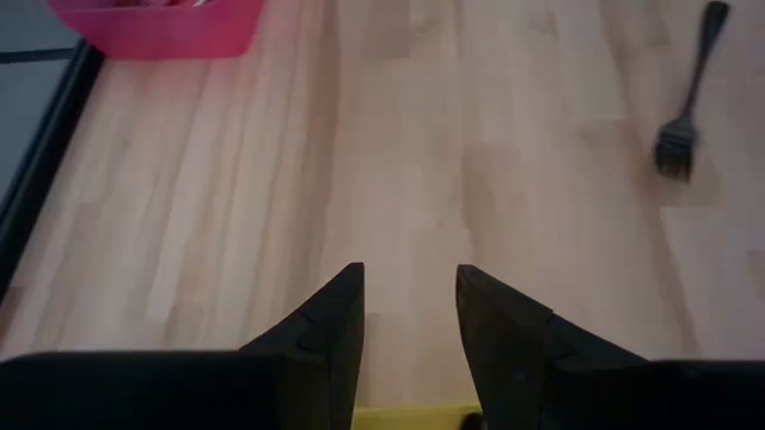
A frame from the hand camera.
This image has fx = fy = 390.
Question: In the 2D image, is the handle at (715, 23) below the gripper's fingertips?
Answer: No.

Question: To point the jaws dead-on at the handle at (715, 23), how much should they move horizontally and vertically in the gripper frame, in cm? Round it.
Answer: You'd move 28 cm to the right and 10 cm up.

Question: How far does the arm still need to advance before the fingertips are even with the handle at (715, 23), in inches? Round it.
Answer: 11 in forward.

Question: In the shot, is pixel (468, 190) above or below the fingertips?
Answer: Pixel (468, 190) appears above the fingertips in the shot.

